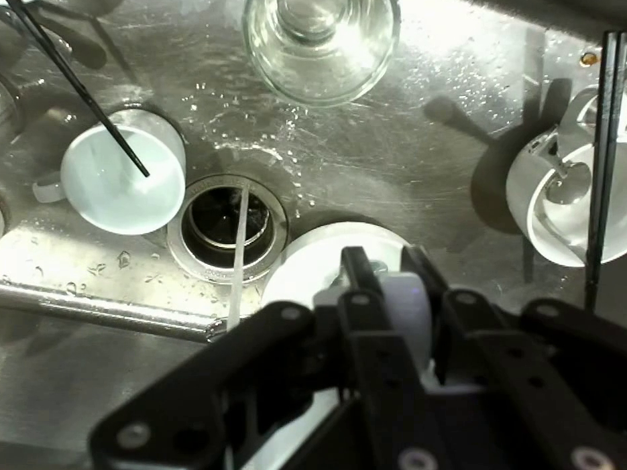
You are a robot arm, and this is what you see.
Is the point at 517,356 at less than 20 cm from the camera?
yes
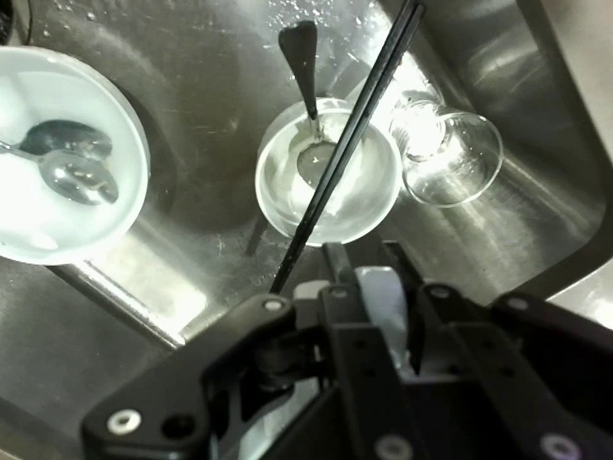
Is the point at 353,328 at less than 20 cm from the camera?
yes
